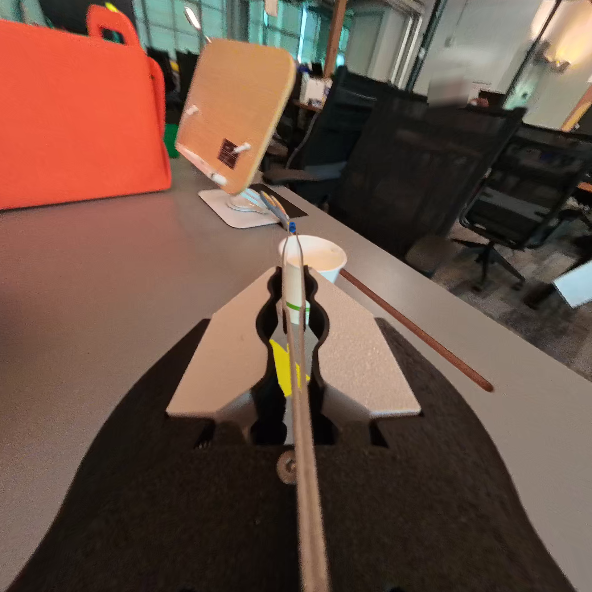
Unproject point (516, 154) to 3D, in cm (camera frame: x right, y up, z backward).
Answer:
(136.7, 87.8, -153.8)

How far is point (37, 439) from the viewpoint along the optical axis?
0.22 meters

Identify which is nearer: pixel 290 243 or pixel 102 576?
pixel 102 576

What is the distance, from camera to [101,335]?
308mm

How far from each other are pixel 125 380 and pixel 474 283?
7.409ft

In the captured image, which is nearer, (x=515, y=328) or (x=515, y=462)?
(x=515, y=462)

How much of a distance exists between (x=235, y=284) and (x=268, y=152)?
3.378ft

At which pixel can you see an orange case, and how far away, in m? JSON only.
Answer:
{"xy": [76, 118], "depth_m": 0.457}

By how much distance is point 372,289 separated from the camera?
0.47 metres

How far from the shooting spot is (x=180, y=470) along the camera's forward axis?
4.9cm

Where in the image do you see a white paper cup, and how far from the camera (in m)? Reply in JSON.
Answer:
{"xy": [320, 256], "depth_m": 0.360}

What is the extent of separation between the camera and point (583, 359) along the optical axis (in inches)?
57.59

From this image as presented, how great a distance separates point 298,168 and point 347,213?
16.15 inches

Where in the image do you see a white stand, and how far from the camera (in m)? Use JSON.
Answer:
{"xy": [237, 118], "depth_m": 0.460}

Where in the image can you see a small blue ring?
[292,227]

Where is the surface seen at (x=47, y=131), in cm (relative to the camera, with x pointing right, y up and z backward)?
(-44.1, 29.1, -44.0)

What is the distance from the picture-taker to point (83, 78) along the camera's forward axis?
435mm

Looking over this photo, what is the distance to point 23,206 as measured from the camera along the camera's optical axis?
47.7cm

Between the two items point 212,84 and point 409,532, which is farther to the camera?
point 212,84

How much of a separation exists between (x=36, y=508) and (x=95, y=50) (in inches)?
25.45

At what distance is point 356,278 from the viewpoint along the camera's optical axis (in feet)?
1.62
